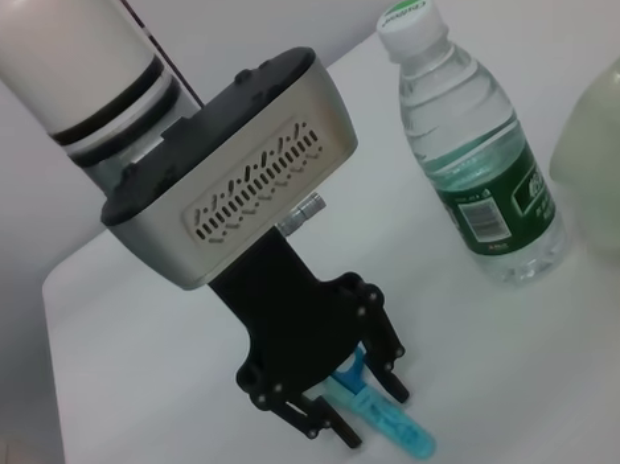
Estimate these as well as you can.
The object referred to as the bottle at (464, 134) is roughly 178 mm long.
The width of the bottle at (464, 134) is 58 mm.
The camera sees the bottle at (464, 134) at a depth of 425 mm.
